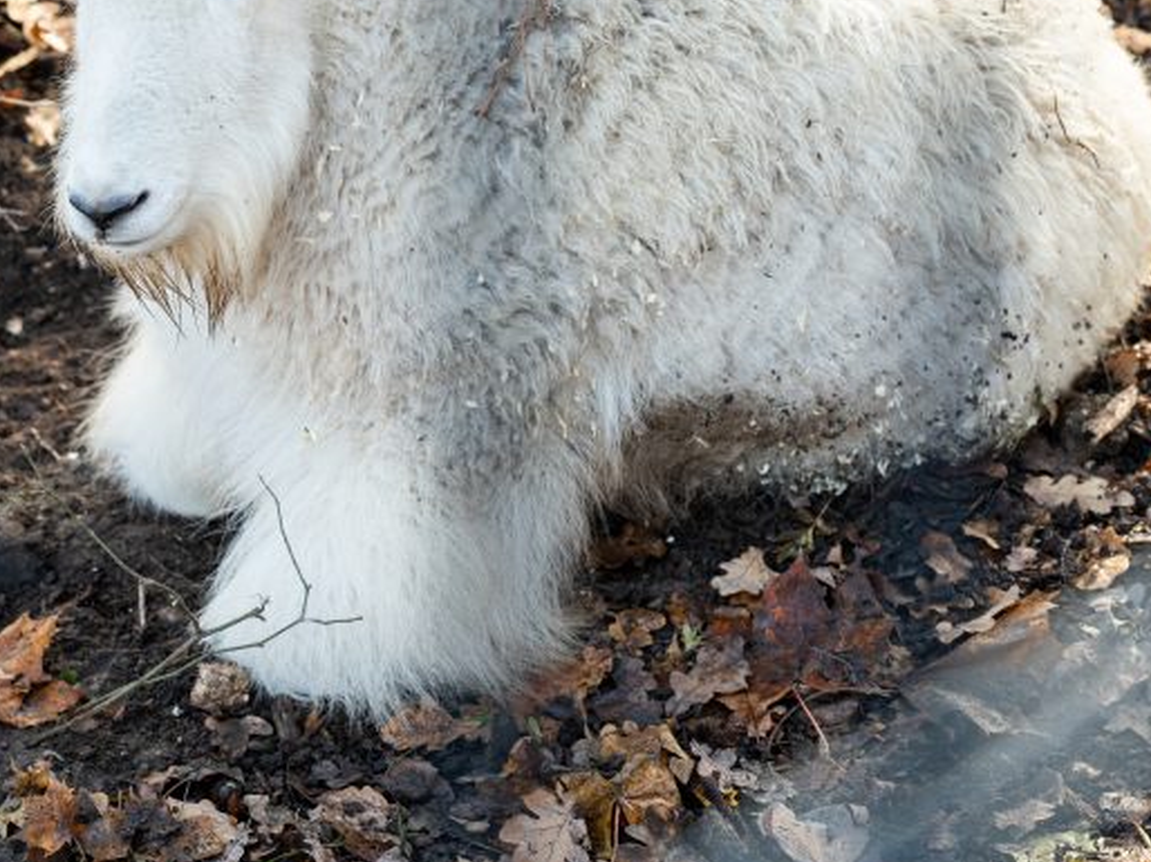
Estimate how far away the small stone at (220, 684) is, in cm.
414.5
